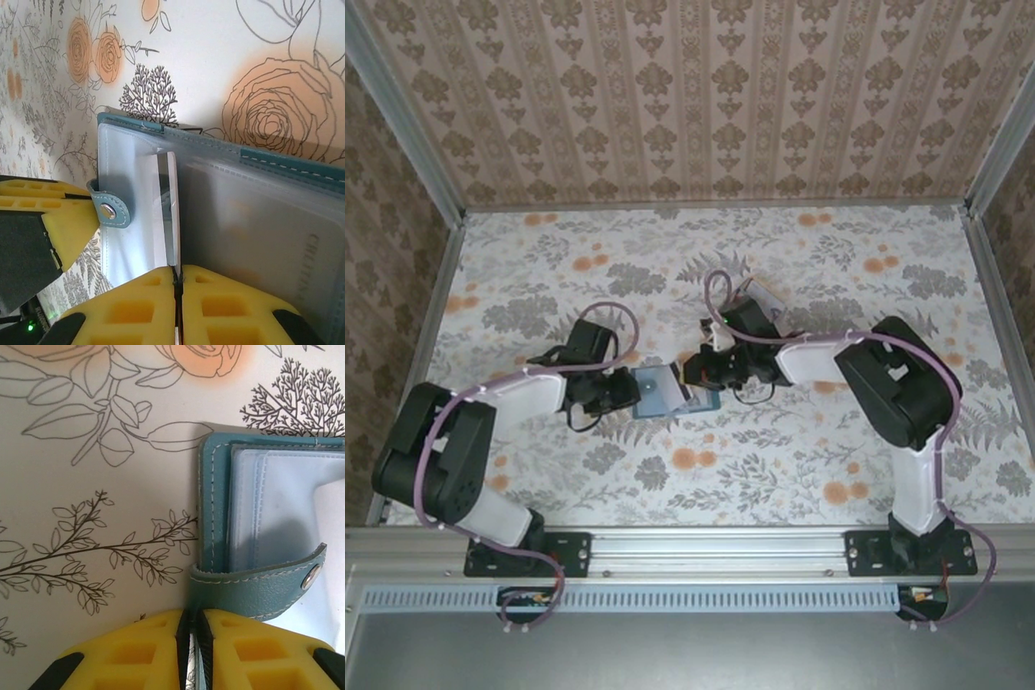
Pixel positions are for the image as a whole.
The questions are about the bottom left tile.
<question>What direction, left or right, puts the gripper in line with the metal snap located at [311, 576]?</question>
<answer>right</answer>
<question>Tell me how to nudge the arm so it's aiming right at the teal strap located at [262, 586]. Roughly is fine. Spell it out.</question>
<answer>right two centimetres, up two centimetres</answer>
